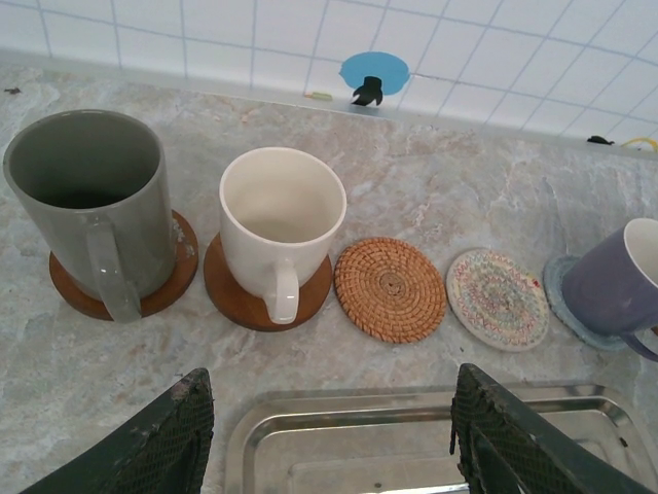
[request] Is the grey mug at (85, 172) broader than 0.039 m?
A) Yes
B) No
[reply] A) Yes
[request] Direction check: does moving the metal tray at (351, 445) to the grey mug at (85, 172) mean going left or right in the image?
A) right
B) left
[reply] B) left
[request] Which way, left or right, should the round patterned coaster at (389, 287) be dragged across the image to reach the white mug at (282, 198)?
A) left
B) right
[reply] A) left
[request] If someone slid the grey mug at (85, 172) over to the metal tray at (351, 445), would it travel up or down in the frame?
A) up
B) down
[reply] B) down
[request] Relative to the photo, should the round patterned coaster at (389, 287) be pushed down or up so it arrives at the grey mug at (85, 172)?
A) up
B) down
[reply] A) up
